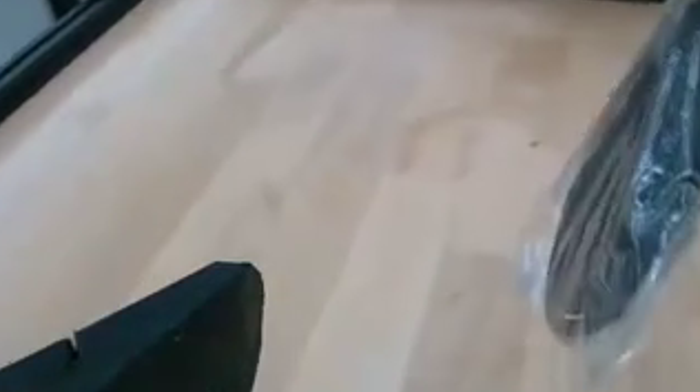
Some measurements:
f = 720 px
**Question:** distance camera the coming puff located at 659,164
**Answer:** 0.144 metres from the camera.

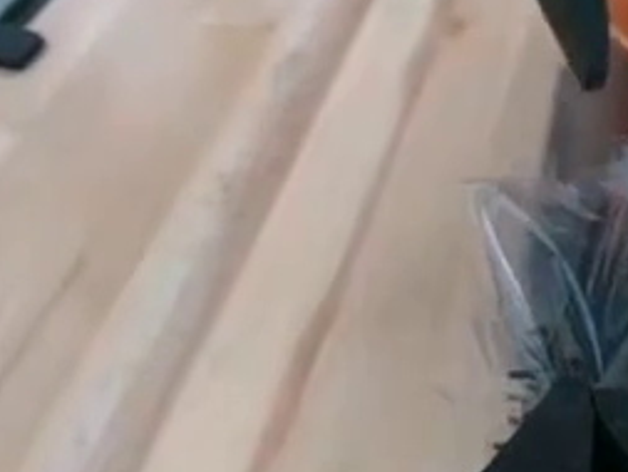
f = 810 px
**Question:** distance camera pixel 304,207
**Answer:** 0.389 metres from the camera.

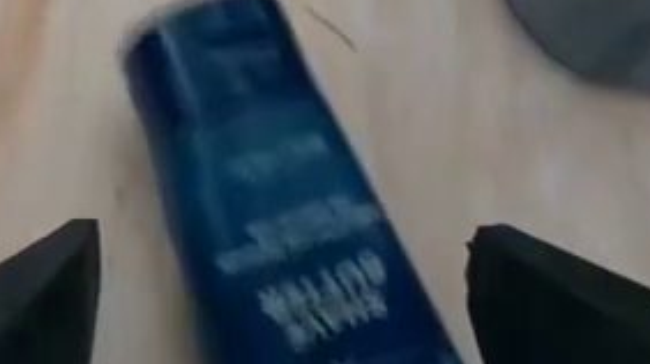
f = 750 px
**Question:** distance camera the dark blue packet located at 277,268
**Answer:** 0.105 metres from the camera.

